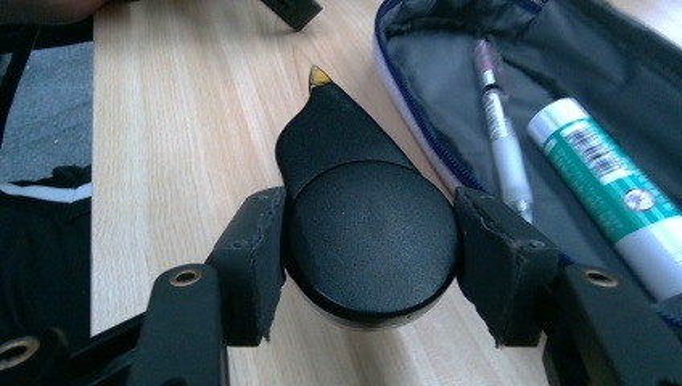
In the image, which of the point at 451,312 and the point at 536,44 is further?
the point at 536,44

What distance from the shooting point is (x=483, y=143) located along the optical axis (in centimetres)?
17.9

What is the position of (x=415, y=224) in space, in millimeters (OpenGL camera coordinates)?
(19, -8, -90)

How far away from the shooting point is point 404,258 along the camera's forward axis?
0.279ft

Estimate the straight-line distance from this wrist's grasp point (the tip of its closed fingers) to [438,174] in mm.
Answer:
82

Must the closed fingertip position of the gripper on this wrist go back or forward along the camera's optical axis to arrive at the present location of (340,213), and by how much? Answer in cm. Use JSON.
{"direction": "back", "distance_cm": 2.1}

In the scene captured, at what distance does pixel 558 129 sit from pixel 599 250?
5.9cm

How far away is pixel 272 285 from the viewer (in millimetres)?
80

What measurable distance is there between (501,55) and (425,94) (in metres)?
0.07

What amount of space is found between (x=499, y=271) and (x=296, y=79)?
181mm

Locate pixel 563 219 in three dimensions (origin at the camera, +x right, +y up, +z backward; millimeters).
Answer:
(103, -12, -160)

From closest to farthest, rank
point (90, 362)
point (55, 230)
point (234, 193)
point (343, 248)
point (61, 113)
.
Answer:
point (90, 362), point (343, 248), point (234, 193), point (55, 230), point (61, 113)

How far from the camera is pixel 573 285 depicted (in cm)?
6.2

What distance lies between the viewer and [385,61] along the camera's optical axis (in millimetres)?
175

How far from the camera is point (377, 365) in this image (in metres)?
0.13

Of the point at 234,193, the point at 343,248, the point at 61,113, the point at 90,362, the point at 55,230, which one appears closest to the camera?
the point at 90,362

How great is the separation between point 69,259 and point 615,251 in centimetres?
29.0

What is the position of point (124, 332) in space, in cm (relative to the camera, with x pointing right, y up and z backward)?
(-3.9, -2.5, -6.3)

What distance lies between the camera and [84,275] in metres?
0.21

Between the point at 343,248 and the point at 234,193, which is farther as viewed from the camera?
the point at 234,193

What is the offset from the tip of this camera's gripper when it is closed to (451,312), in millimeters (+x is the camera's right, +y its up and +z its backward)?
(36, -43, -30)

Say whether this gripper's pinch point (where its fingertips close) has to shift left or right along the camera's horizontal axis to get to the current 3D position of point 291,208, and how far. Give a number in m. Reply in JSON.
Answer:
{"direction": "left", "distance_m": 0.022}

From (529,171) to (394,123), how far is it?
7.6 centimetres

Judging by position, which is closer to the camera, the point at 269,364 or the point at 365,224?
the point at 365,224

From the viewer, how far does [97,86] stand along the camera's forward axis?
8.25 inches

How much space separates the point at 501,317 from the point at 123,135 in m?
0.20

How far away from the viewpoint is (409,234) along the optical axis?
8.8cm
